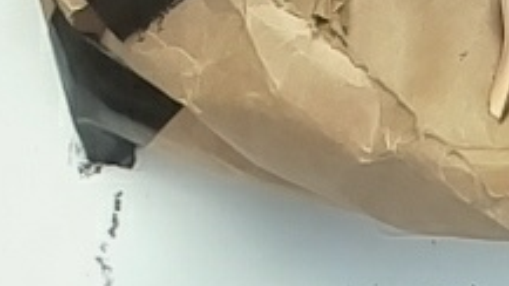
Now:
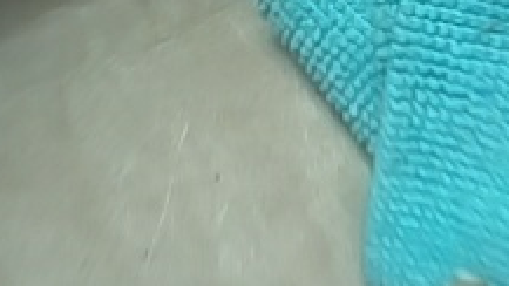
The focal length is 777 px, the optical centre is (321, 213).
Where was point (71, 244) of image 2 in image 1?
out of view
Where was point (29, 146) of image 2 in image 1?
out of view
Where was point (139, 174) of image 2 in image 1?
out of view
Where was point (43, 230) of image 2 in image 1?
out of view
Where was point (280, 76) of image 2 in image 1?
out of view
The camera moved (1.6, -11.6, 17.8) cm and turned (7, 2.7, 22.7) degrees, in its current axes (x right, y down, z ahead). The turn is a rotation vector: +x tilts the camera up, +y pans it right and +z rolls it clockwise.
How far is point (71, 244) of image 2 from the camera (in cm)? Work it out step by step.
Same point in image 1: out of view, so can't triangulate
Depth by eye ≈ 12.7 cm
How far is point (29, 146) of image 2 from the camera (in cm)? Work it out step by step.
Same point in image 1: out of view, so can't triangulate
Depth by eye ≈ 13.1 cm
